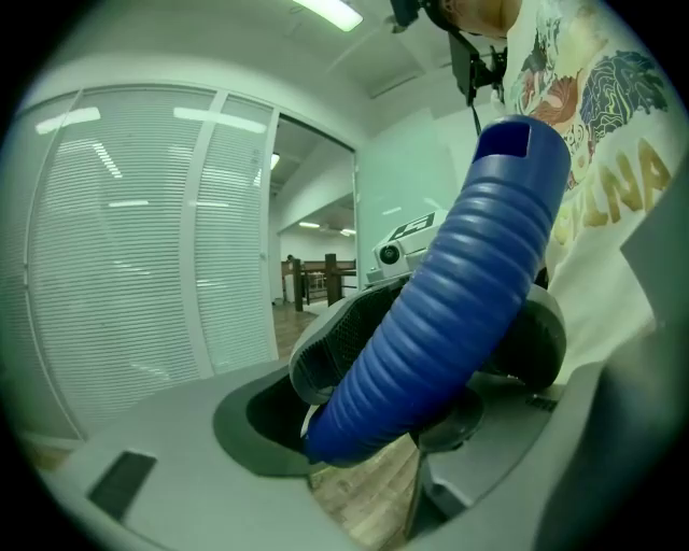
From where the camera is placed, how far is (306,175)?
321.8 cm

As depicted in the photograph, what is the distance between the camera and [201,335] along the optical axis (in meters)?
0.736

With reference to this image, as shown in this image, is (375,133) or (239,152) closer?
(239,152)

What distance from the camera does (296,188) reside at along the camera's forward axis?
11.621 feet

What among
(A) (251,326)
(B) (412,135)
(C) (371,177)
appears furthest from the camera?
(C) (371,177)

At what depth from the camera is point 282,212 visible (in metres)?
4.152

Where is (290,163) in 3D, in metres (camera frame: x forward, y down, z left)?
(3.272, -2.651, 1.405)

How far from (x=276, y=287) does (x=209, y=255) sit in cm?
423.0

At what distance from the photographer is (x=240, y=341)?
898mm

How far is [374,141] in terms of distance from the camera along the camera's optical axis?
4.588ft

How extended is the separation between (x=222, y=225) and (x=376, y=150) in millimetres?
1532

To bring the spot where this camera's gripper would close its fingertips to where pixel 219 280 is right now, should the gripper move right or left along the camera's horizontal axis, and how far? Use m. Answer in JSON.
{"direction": "left", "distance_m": 0.793}

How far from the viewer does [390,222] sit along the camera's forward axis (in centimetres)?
138.6

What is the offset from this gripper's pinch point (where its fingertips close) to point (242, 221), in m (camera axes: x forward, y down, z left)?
(0.799, -0.402, 0.695)

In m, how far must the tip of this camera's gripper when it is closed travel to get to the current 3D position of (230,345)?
1.140

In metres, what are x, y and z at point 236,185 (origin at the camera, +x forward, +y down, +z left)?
(0.855, -0.584, 0.737)

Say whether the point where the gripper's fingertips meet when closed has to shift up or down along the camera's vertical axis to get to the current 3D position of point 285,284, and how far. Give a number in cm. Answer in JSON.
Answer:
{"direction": "down", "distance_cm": 24.4}

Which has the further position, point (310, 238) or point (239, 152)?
point (310, 238)

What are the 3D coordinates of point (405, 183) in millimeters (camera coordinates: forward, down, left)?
(1238, -781, -472)

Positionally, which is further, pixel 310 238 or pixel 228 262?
pixel 310 238

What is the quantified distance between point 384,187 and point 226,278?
1.456m

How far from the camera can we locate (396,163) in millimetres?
1260

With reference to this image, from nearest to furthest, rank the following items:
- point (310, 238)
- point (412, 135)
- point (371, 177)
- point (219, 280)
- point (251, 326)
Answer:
point (219, 280) → point (251, 326) → point (412, 135) → point (371, 177) → point (310, 238)

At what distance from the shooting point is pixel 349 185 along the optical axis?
2.349 meters

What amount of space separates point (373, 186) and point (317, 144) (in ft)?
8.037

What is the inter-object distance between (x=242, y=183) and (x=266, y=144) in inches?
15.08

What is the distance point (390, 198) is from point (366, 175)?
41.8 cm
